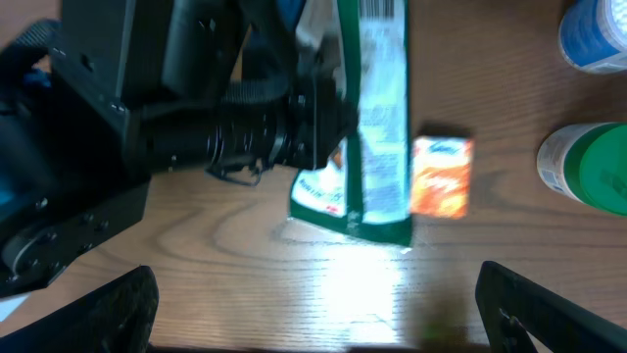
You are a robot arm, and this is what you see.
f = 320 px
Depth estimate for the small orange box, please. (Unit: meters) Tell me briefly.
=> Depth: 0.298 meters.
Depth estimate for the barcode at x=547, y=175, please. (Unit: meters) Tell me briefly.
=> Depth: 0.281 meters.
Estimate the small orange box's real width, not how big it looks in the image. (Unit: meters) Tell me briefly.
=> About 0.052 meters.
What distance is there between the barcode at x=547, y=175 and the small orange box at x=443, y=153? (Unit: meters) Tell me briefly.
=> roughly 0.090 meters
